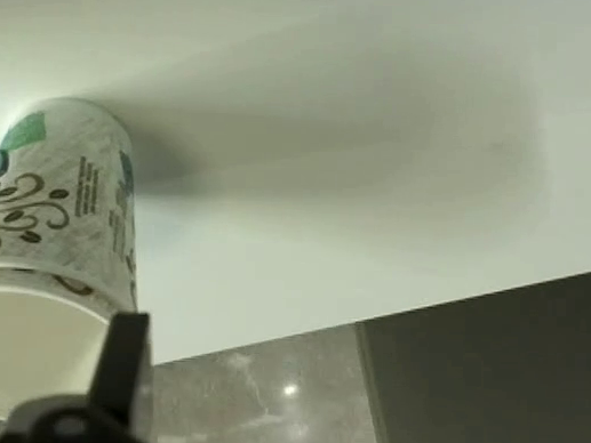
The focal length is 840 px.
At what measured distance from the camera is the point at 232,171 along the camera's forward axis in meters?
0.413

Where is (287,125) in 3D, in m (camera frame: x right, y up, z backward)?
(-0.004, 0.045, -0.395)

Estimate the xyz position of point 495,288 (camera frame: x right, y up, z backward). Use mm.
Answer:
(112, -38, -485)

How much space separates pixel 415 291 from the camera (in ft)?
1.590

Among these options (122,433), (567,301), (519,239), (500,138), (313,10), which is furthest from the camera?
(567,301)

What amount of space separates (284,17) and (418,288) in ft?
0.632

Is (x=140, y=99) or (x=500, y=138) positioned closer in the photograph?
(x=140, y=99)

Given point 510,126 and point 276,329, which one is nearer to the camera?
point 510,126

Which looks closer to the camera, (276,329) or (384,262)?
(384,262)

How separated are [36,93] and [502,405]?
1.521ft

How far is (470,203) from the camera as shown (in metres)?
0.438

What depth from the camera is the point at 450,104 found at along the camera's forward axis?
39.3 cm

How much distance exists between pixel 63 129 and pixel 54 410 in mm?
261

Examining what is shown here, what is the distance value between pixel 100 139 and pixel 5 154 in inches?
1.62

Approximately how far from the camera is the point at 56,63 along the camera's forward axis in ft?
1.187

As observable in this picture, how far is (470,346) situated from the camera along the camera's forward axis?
2.343ft

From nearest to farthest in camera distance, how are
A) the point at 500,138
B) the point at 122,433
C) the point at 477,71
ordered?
the point at 122,433
the point at 477,71
the point at 500,138

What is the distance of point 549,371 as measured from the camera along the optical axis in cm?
68.5

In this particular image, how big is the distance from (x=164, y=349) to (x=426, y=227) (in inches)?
7.10

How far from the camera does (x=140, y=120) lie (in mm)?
387

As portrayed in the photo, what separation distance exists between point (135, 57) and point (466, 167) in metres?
0.169

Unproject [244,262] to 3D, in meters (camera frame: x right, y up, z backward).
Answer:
(-0.029, -0.022, -0.459)

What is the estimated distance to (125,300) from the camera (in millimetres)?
310
